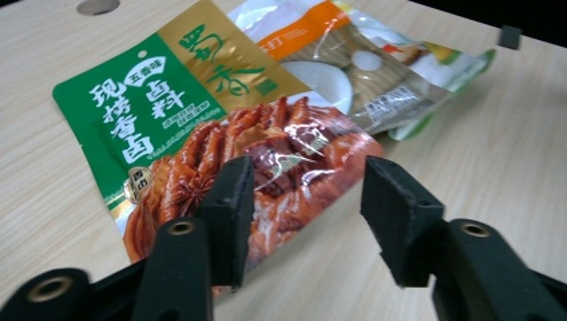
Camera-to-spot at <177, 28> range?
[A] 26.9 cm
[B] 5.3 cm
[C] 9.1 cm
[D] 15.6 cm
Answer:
[A]
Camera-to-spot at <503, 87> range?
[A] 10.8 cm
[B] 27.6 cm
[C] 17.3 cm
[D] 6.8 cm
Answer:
[B]
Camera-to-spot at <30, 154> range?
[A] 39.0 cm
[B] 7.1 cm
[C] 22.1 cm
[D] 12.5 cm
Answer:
[C]
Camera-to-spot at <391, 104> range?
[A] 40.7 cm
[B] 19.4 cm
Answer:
[B]
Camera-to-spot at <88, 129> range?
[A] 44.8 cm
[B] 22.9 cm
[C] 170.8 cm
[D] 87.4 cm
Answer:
[B]
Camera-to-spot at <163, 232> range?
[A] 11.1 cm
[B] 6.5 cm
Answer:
[B]
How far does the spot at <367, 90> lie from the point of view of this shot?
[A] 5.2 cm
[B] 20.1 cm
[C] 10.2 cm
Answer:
[B]
